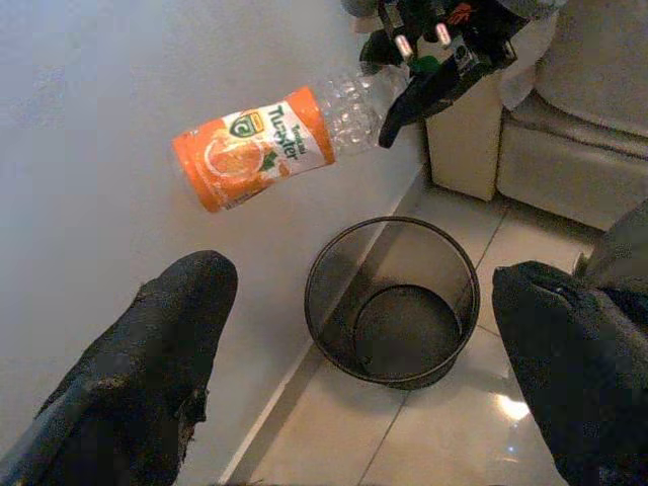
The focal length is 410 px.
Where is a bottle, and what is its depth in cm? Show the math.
Location: (237, 154)
Edges: (187, 178), (405, 86)
Size in pixels = sqrt((405 - 187)^2 + (178 - 86)^2) = 237 px
Actual size: about 15.2 cm
Depth = focal length * actual size / size in pixels = 410 * 15.2 / 237 = 26.3 cm
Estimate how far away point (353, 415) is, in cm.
78.5
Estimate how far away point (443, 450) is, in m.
0.740
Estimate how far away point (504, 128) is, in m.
0.739
